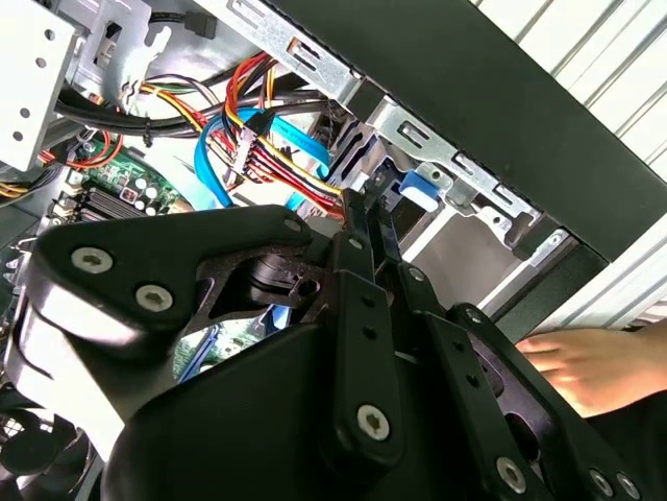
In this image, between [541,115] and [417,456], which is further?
[541,115]

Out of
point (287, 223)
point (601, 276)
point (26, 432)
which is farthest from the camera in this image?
point (601, 276)

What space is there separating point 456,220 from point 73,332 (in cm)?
25.8

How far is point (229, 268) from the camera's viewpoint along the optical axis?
9.7 cm

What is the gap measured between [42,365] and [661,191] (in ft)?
0.676

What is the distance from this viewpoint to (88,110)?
0.227 meters

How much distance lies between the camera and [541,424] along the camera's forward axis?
94 mm

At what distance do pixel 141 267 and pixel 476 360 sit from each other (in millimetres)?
72

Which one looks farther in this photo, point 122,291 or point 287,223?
point 287,223

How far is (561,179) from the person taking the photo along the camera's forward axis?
0.157 m

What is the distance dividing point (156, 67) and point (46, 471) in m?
0.321

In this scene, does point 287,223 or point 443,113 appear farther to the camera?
point 443,113

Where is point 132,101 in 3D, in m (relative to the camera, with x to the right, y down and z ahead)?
(-0.118, -0.087, 0.243)

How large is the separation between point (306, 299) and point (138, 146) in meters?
0.256

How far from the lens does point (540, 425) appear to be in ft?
0.308

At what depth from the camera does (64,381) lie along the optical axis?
0.235 feet

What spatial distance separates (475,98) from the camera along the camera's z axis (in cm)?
14.2

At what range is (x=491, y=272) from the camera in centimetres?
22.3

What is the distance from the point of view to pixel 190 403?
6.2 centimetres

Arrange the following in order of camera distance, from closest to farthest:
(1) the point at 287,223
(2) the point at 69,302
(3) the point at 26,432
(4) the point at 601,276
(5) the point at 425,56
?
(2) the point at 69,302
(1) the point at 287,223
(5) the point at 425,56
(3) the point at 26,432
(4) the point at 601,276

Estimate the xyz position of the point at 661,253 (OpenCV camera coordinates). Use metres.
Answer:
(0.307, 0.004, 0.380)

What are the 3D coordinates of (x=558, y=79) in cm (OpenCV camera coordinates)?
(17.0, -12.7, 30.8)

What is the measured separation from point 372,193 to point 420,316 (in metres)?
0.071
